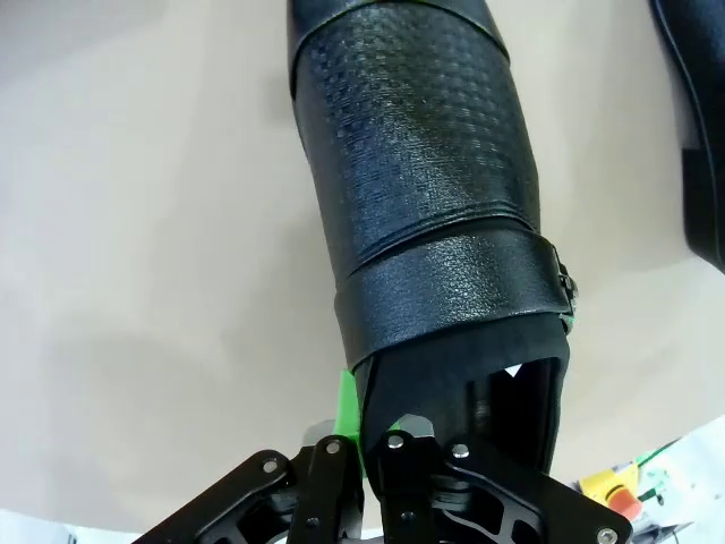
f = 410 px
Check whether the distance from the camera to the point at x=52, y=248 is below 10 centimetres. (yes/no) no
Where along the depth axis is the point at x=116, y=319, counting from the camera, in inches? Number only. 7.2
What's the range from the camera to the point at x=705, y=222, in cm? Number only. 17.8
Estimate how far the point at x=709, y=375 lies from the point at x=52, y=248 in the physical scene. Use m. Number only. 0.458
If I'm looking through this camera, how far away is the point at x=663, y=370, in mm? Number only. 233
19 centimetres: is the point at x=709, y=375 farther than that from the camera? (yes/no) yes
